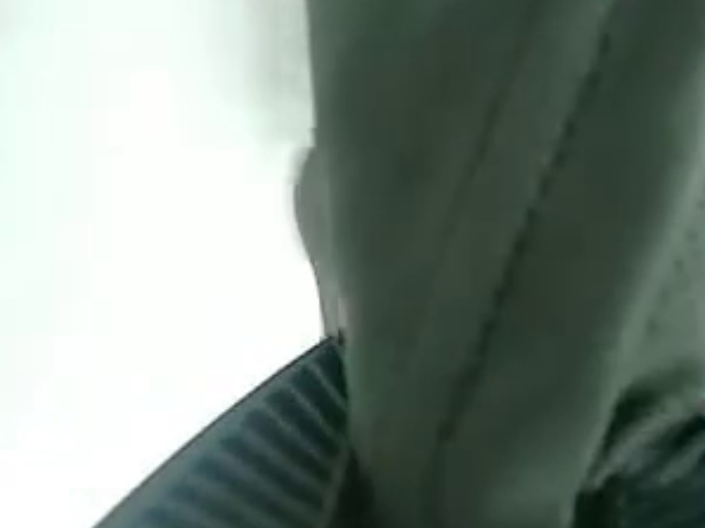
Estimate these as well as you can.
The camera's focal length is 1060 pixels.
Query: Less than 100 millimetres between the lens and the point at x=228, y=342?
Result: No
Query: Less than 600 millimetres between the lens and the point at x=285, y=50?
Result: Yes
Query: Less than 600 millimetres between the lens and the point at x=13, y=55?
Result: Yes
